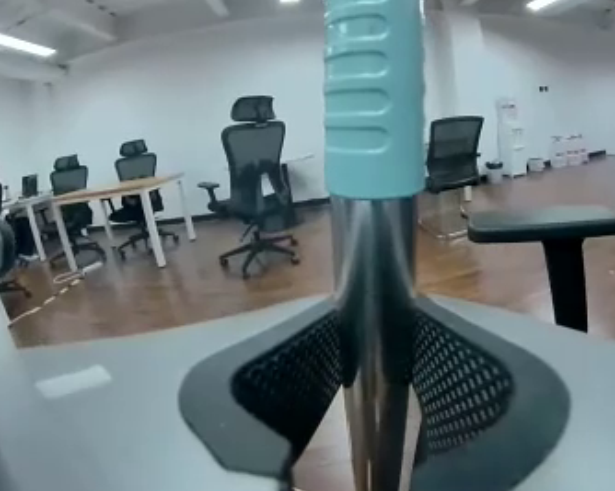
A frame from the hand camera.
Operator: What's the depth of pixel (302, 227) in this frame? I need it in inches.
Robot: 119.3 in.
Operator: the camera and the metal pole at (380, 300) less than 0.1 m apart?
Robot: yes
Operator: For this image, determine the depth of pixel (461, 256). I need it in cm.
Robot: 175.5 cm, roughly.
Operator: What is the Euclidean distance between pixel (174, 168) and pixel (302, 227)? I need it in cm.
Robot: My estimate is 200.8 cm.
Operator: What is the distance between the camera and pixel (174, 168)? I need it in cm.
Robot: I'd estimate 363.8 cm.
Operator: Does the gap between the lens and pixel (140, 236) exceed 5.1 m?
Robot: no
